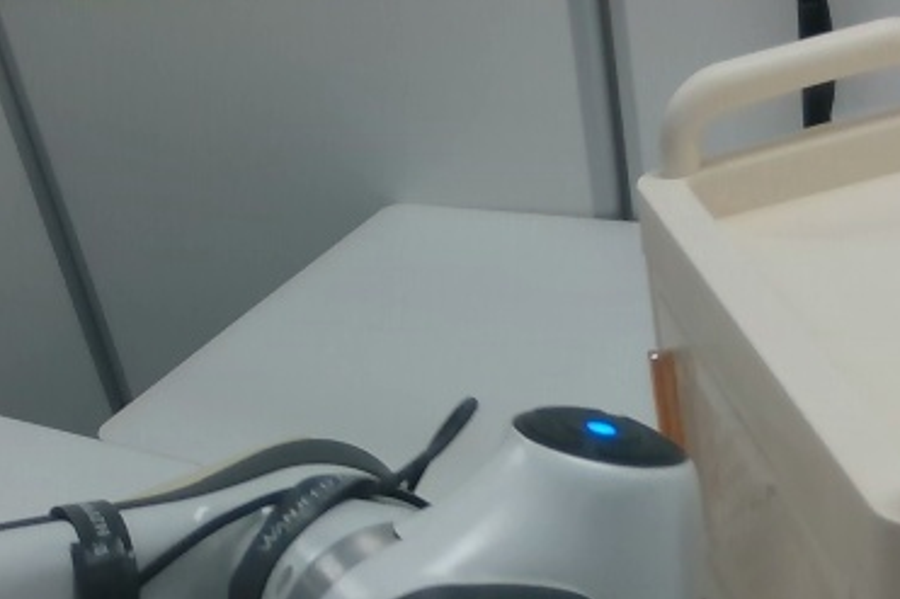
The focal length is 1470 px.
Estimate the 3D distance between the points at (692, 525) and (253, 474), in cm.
18.4
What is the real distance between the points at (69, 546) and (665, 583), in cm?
23.0
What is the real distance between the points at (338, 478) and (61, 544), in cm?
11.5
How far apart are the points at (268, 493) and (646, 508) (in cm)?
15.6
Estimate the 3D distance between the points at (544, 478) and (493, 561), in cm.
3.7
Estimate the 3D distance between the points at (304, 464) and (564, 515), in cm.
12.7
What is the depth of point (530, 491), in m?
0.546
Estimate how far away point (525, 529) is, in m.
0.540
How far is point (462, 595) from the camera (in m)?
0.527
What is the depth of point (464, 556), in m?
0.535
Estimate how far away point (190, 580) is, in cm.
60.8
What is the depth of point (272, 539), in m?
0.585
